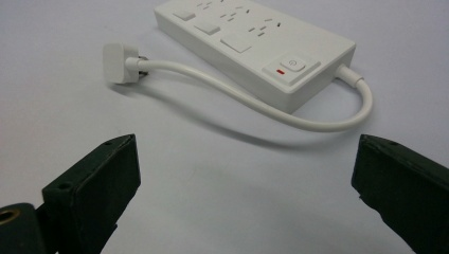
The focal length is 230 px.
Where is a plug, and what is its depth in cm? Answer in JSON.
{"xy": [119, 52], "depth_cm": 20.1}
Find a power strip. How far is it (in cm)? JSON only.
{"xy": [281, 56], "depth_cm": 18.7}
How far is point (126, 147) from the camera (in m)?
0.082
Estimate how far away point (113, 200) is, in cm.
7.4
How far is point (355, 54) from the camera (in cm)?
21.7
